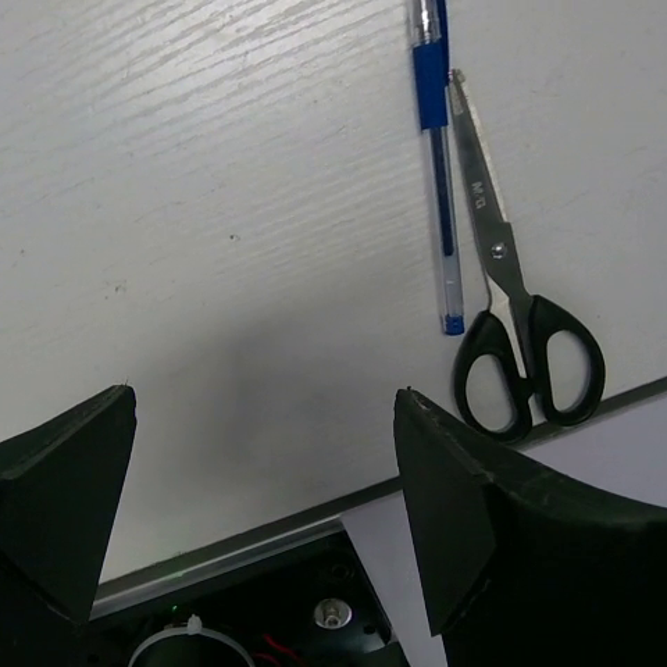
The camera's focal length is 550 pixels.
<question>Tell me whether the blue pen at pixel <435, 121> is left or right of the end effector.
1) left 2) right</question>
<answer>2) right</answer>
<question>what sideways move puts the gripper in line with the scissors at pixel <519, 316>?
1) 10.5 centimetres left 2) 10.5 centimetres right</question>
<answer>2) 10.5 centimetres right</answer>
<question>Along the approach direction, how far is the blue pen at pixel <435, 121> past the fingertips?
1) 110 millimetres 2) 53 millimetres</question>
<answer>1) 110 millimetres</answer>
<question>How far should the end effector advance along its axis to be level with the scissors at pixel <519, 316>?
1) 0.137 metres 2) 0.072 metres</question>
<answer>2) 0.072 metres</answer>
